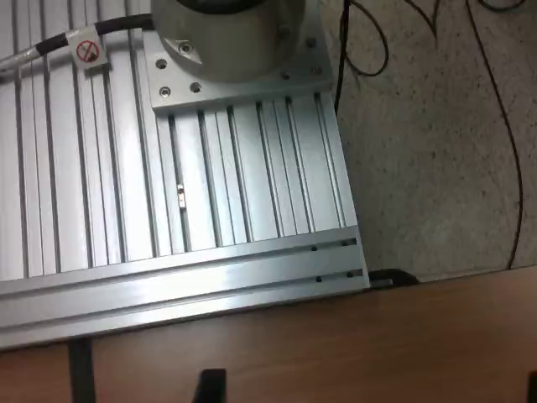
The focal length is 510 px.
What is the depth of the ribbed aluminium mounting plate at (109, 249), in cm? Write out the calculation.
Actual span ~ 29.9 cm
Opposite edges: (138, 30), (184, 317)
Apparent span = sqrt((184 - 138)**2 + (317 - 30)**2) = 291 px
Depth = focal length * actual span / apparent span = 510 * 29.9 / 291 = 52.4 cm
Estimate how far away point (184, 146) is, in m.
0.51
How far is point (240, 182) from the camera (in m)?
0.51
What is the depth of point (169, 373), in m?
0.51
